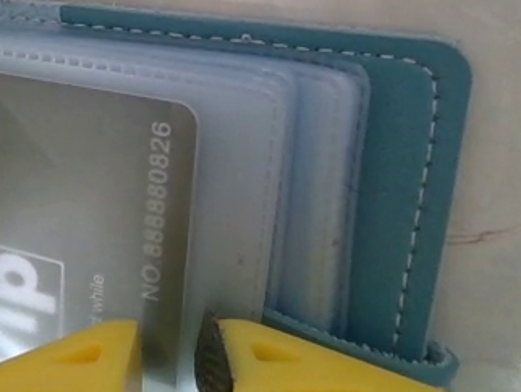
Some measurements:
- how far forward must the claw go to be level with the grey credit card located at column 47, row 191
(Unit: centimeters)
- around 1.1 cm
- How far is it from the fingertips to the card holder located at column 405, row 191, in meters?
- around 0.040 m
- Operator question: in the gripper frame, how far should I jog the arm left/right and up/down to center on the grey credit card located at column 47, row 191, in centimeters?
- 1.9 cm to the left; 2.1 cm up
